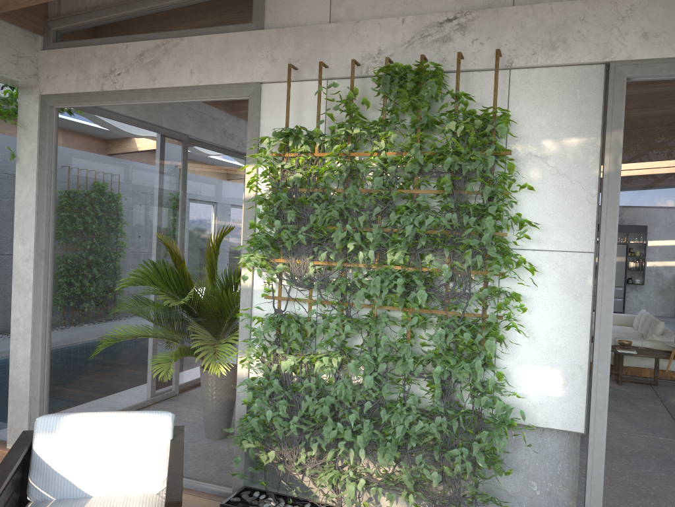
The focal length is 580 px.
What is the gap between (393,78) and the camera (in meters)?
3.18

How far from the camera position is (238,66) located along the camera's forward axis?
3.70 m

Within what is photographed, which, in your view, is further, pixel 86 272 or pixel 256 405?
pixel 86 272

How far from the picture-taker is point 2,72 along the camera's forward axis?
403 centimetres

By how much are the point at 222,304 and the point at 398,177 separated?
1.41m

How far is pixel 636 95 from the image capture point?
296 centimetres

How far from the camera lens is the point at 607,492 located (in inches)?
119

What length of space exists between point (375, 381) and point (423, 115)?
4.99 ft

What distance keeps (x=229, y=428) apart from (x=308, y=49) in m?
2.33

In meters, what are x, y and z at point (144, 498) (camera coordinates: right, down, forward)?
(-0.93, 1.18, 2.81)

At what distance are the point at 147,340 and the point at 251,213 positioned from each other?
1.20m

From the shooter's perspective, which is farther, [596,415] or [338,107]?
[338,107]

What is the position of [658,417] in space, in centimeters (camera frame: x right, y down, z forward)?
(161, 82, 293)

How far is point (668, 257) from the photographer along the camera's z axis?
115 inches

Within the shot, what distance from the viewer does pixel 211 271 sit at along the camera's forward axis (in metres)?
3.85

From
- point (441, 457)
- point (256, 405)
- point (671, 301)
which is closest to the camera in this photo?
point (671, 301)

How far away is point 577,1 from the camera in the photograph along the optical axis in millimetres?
3001

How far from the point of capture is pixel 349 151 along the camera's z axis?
10.9ft

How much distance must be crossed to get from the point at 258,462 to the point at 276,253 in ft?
4.16

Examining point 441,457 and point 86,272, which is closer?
point 441,457

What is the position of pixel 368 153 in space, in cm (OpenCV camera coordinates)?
(18, -56, 329)

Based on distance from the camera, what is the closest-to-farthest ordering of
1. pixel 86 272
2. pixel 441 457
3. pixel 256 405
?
pixel 441 457
pixel 256 405
pixel 86 272

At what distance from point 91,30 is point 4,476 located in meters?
3.09
